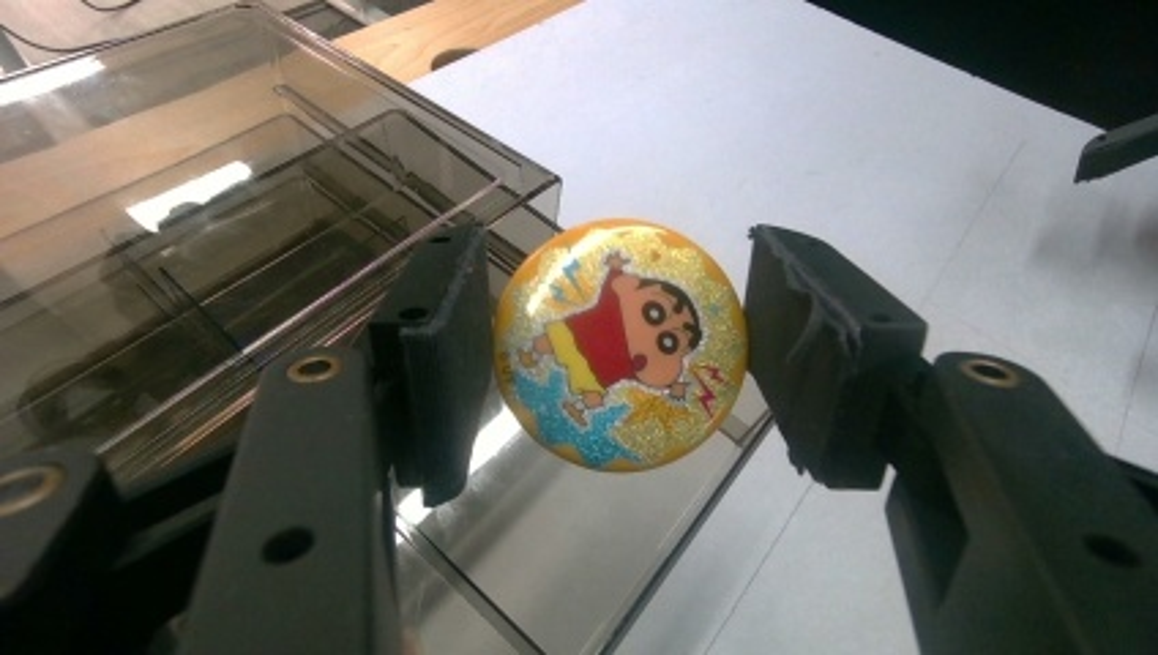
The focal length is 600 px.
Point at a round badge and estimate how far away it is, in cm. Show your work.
Position in the image: (621, 334)
Edge pixels: (495, 345), (746, 345)
Size in the image = 746 - 495 = 251 px
True size ~ 4.0 cm
Depth = focal length * true size / size in the image = 600 * 4.0 / 251 = 9.6 cm
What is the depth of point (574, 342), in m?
0.092
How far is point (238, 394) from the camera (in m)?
0.105
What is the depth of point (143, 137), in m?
0.199
